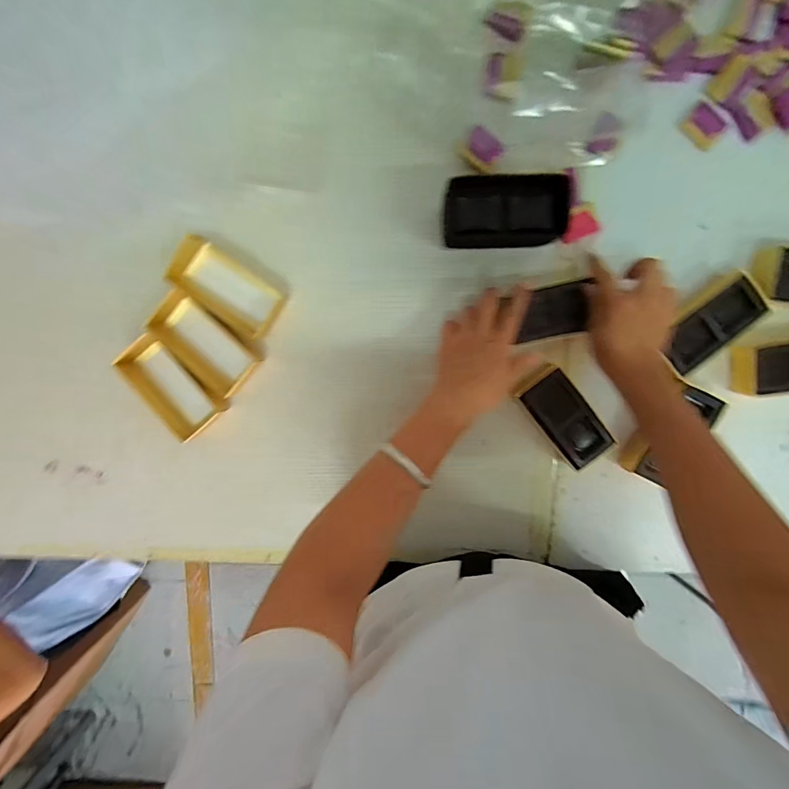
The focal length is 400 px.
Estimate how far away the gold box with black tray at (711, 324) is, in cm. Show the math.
Endpoints: (666, 357), (755, 286)
True size ≈ 12.3 cm
Size in the image = √((755 - 666)² + (357 - 286)²) = 114 px
Depth = focal length · true size / size in the image = 400 · 12.3 / 114 = 43.2 cm
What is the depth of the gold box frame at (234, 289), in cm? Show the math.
Endpoints: (177, 247), (277, 320)
True size ≈ 13.5 cm
Size in the image = √((277 - 177)² + (320 - 247)²) = 124 px
Depth = focal length · true size / size in the image = 400 · 13.5 / 124 = 43.5 cm
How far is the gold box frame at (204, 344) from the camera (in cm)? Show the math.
Endpoints: (158, 307), (246, 380)
True size ≈ 12.8 cm
Size in the image = √((246 - 158)² + (380 - 307)²) = 114 px
Depth = focal length · true size / size in the image = 400 · 12.8 / 114 = 44.9 cm
